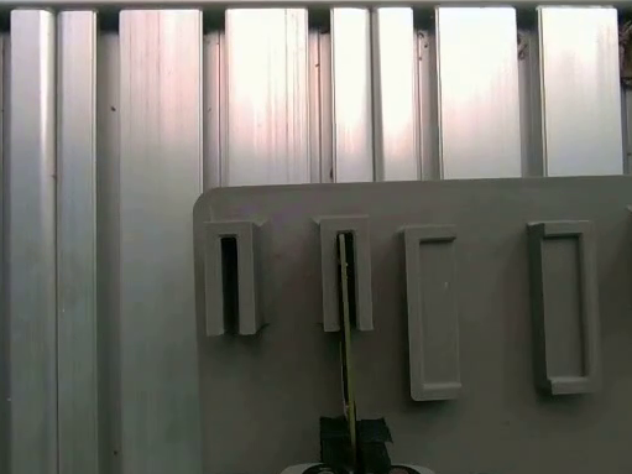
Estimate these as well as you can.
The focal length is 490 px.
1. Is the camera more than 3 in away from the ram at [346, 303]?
yes
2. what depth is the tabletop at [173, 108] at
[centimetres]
18.4 cm
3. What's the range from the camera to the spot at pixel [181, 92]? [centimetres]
18.5 cm
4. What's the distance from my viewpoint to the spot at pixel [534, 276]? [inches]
6.8 in
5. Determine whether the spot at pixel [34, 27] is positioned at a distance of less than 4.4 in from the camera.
no
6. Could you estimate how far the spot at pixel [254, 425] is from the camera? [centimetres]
17.2 cm
